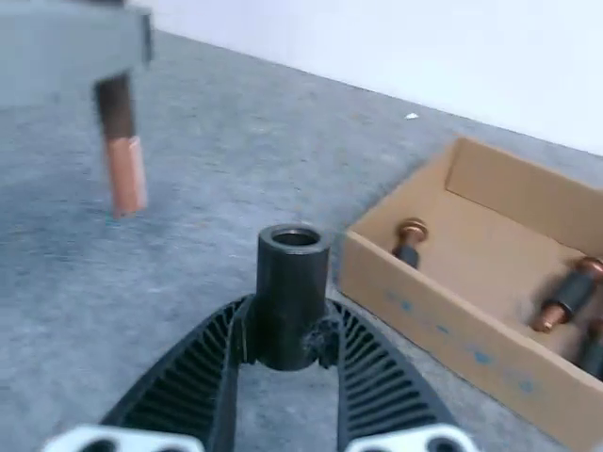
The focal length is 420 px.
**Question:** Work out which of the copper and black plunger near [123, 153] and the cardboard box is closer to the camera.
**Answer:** The copper and black plunger

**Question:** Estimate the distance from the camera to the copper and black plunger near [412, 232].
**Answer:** 0.294 m

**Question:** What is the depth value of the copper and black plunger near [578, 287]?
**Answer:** 0.259 m

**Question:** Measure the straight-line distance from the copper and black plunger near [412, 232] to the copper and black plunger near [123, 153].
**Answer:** 0.211 m

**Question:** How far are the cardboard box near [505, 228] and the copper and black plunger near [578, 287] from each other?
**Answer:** 0.073 m

